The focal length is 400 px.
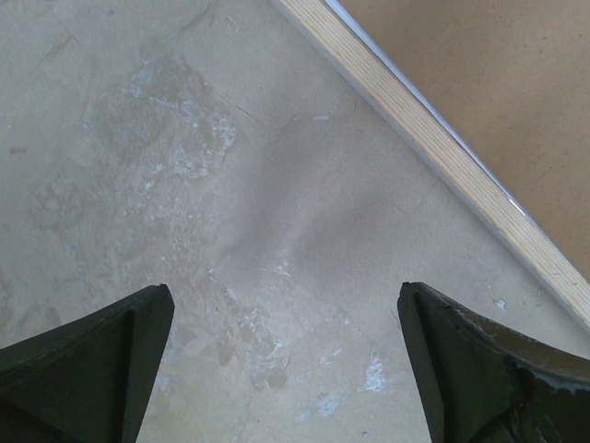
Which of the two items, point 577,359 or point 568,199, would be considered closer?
point 577,359

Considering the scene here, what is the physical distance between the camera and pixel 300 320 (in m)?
0.243

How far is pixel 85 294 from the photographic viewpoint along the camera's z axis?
0.261 metres

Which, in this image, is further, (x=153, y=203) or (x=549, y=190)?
(x=153, y=203)

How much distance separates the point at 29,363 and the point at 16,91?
0.769 feet

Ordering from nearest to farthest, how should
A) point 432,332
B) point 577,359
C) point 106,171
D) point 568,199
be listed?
point 577,359 < point 432,332 < point 568,199 < point 106,171

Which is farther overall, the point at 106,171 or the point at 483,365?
the point at 106,171

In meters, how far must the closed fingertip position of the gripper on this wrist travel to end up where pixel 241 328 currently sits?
0.113

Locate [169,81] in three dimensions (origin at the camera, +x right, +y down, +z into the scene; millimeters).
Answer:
(-73, -81, 233)

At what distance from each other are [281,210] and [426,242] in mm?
86

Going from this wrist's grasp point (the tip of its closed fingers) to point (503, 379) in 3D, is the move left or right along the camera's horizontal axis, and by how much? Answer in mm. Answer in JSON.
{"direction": "right", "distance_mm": 45}

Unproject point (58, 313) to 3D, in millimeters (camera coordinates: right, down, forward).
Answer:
(-157, 61, 266)

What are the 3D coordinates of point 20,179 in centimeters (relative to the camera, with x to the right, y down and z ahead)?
(-17.4, -2.7, 25.5)

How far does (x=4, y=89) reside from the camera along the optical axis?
9.76 inches

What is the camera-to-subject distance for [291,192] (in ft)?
0.763

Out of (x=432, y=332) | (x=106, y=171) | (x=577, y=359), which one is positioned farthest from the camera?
(x=106, y=171)

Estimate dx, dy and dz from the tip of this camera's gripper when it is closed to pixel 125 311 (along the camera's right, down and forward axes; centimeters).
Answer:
(-4.5, -0.1, -3.6)

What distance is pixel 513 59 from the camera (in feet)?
0.676

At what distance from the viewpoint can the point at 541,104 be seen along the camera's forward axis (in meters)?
0.207

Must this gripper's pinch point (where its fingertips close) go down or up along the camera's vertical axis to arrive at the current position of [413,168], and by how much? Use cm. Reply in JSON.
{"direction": "up", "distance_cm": 5.6}

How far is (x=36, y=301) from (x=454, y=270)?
10.59 inches

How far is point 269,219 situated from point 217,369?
0.344 feet

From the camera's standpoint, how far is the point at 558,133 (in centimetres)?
20.8

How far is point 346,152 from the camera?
0.225m

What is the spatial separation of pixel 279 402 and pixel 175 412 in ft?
0.235

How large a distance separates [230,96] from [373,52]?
83mm

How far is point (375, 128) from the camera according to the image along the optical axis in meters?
0.221
